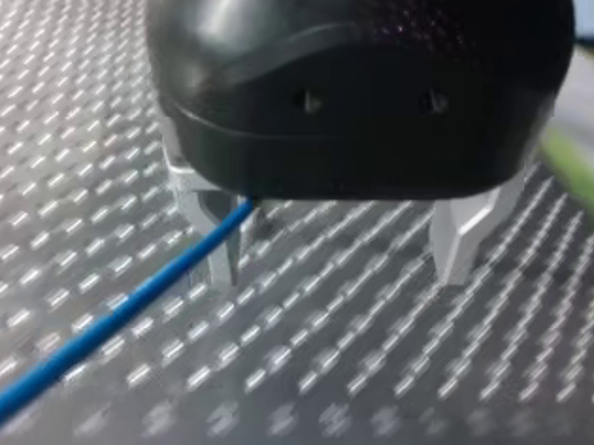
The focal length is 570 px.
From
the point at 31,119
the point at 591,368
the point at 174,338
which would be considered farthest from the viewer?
the point at 31,119

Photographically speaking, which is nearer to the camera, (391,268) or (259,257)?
(259,257)

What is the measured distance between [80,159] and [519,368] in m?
0.22

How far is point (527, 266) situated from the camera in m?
0.32

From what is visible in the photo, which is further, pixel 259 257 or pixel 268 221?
pixel 268 221

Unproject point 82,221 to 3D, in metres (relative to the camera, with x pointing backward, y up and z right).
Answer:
(-0.237, 0.000, -0.089)

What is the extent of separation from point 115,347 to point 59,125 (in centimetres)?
14.2

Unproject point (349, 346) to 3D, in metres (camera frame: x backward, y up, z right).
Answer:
(-0.227, -0.049, 0.021)

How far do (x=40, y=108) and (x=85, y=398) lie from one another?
175 mm

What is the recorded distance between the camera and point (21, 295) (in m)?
0.20

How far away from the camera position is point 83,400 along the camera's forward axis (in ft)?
0.57

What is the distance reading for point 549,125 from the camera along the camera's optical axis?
527 mm

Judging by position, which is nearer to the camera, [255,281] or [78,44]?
[255,281]

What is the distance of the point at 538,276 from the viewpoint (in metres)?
0.31

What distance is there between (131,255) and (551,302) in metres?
0.21

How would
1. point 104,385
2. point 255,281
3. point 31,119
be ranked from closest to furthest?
point 104,385 → point 255,281 → point 31,119

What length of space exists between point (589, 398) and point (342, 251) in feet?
0.41

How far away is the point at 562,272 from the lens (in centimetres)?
32.3

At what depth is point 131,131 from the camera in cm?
30.3

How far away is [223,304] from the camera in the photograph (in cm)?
22.4

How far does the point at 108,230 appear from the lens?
0.24 metres

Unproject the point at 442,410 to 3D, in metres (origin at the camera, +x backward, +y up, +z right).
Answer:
(-0.216, -0.071, 0.055)

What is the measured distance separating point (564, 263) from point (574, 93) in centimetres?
41.0
